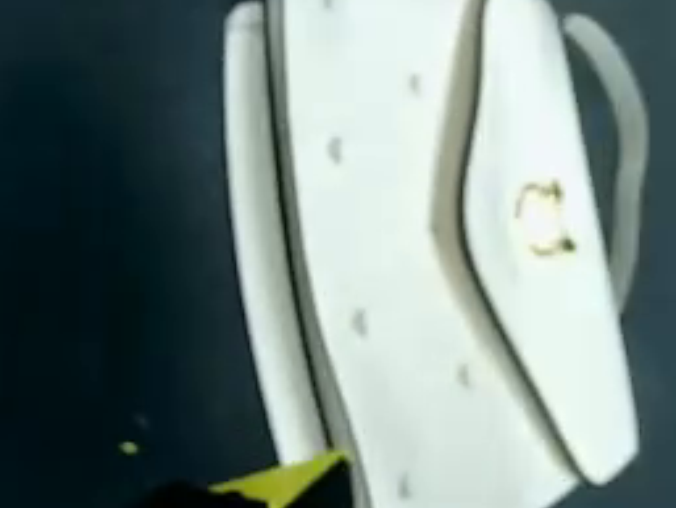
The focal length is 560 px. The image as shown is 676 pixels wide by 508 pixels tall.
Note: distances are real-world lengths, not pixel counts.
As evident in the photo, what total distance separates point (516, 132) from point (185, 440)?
0.151 m

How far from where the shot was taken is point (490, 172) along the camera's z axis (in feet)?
0.548

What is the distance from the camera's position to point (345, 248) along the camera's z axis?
14.7 cm

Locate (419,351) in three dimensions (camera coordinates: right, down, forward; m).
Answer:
(0.022, 0.027, 0.151)

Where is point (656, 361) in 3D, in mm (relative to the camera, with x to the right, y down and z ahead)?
(175, 63, 272)

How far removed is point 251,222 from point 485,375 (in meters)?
0.094

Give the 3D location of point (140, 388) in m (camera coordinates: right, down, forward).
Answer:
(-0.067, 0.042, 0.173)

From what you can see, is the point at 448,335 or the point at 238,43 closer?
the point at 448,335

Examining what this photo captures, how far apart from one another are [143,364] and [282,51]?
104mm

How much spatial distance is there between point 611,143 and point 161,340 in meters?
0.254

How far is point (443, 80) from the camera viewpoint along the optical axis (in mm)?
170

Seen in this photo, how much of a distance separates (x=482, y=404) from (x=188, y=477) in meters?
0.101

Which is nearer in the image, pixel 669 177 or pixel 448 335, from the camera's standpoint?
pixel 448 335

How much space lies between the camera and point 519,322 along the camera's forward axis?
0.163 meters

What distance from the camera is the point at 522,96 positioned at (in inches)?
7.13

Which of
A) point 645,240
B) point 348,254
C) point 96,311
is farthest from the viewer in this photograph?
point 645,240

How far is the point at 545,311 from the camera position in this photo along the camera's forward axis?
0.555 feet

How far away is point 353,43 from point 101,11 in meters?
0.102

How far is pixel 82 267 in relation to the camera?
17.1 cm

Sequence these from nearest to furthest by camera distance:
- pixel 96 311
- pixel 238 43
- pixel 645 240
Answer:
pixel 96 311
pixel 238 43
pixel 645 240

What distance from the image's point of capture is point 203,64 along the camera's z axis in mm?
196

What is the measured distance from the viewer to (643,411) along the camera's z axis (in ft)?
0.858

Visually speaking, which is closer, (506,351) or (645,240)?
(506,351)
